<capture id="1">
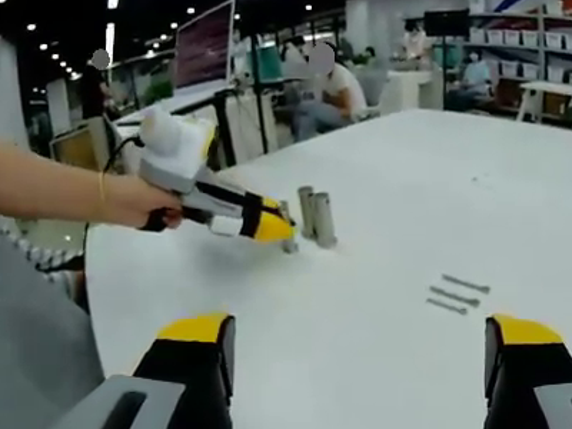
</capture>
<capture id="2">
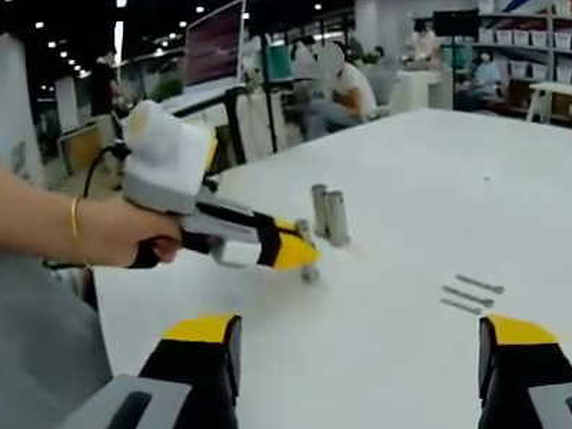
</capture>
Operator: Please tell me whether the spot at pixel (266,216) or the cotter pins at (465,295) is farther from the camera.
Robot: The spot at pixel (266,216)
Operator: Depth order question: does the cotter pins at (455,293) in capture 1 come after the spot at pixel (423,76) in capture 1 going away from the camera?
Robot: No
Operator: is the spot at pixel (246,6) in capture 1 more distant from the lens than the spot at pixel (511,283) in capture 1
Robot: Yes
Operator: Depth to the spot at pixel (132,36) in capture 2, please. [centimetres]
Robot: ~434.6 cm
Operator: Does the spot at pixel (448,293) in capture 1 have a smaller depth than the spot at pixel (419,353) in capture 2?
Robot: No
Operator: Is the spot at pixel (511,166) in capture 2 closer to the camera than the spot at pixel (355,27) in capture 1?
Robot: Yes
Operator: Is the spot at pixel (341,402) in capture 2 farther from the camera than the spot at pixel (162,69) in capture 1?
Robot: No
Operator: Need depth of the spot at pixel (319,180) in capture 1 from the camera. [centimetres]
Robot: ~55.1 cm
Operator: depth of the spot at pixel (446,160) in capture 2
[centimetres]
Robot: ~54.0 cm
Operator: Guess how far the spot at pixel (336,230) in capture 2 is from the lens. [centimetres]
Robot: ~34.9 cm
